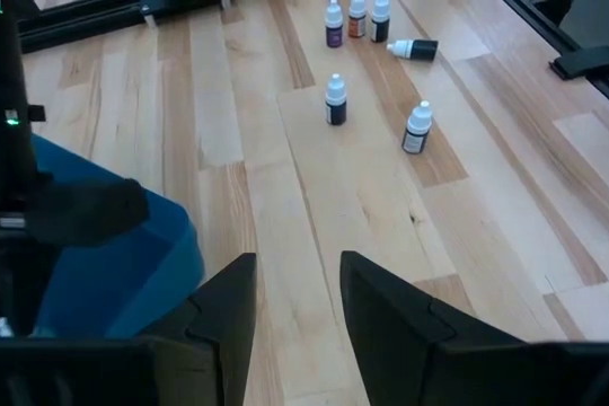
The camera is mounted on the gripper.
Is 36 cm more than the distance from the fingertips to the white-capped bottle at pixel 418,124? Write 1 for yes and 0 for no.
1
